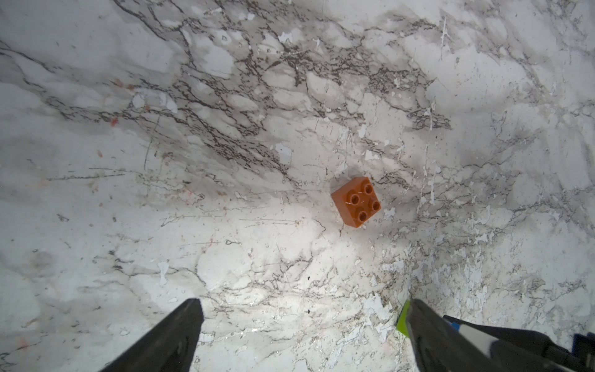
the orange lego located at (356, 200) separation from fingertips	4.1 inches
